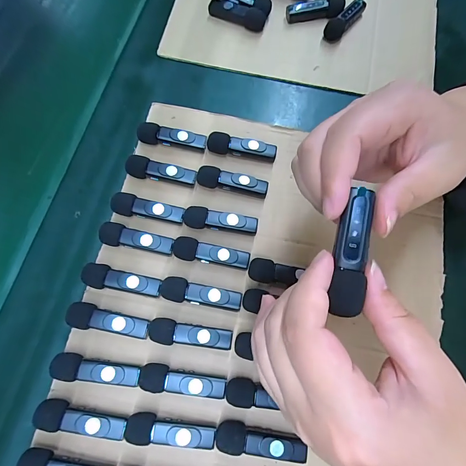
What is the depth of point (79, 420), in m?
0.214
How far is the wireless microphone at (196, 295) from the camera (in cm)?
25.3
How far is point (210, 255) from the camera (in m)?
0.255
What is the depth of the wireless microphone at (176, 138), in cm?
29.5
